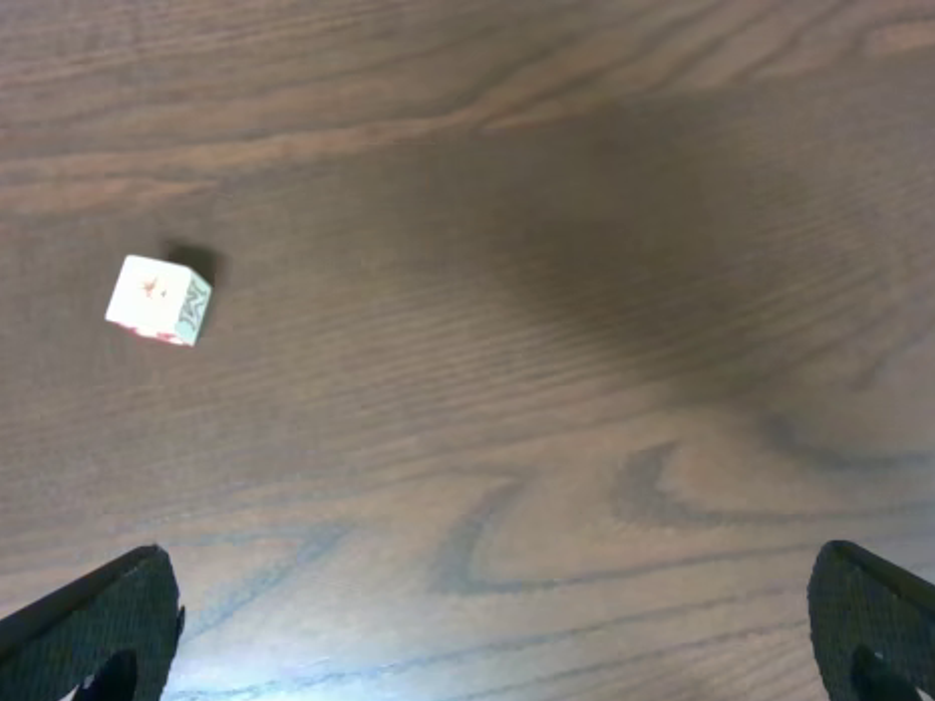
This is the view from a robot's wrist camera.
Please report the left/right offset of the block at column 161, row 294 from the gripper.
(A) left: 0.142 metres
(B) right: 0.142 metres
(A)
Is the block at column 161, row 294 still farther away than 0.47 metres along the line the tool tip is pointing?
(A) No
(B) Yes
(A)
